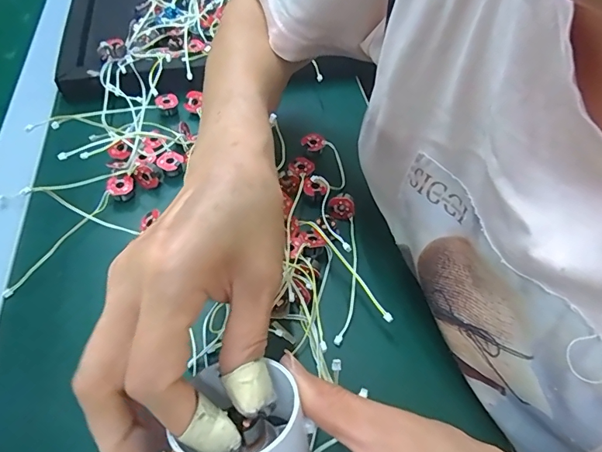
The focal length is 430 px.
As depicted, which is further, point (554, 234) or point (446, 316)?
point (446, 316)

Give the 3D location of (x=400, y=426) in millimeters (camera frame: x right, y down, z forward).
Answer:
(38, 76, 164)

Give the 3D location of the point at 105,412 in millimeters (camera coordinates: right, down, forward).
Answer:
(-69, 66, 153)

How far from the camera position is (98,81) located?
398mm

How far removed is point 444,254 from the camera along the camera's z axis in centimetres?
23.4

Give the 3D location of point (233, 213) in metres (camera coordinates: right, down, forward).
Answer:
(-0.027, -0.005, 0.173)

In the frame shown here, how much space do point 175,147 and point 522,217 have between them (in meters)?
0.273

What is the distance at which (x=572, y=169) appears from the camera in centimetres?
16.3

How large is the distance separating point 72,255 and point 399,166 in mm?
234

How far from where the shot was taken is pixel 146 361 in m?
0.142

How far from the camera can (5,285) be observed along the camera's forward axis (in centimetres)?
28.9

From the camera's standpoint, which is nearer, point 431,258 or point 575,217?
point 575,217

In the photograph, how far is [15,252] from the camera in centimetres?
30.7

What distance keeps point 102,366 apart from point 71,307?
16.1 cm

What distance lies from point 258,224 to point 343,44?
0.567ft

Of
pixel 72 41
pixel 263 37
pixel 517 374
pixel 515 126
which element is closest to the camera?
pixel 515 126

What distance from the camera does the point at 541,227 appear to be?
164 mm

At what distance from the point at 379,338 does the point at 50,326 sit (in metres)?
0.212

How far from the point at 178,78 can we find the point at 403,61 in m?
0.264

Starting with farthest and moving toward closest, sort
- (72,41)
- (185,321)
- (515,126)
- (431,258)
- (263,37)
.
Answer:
1. (72,41)
2. (263,37)
3. (431,258)
4. (515,126)
5. (185,321)

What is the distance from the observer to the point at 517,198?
0.170 m

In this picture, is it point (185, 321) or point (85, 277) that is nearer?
point (185, 321)

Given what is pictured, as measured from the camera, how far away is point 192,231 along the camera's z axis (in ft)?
0.527
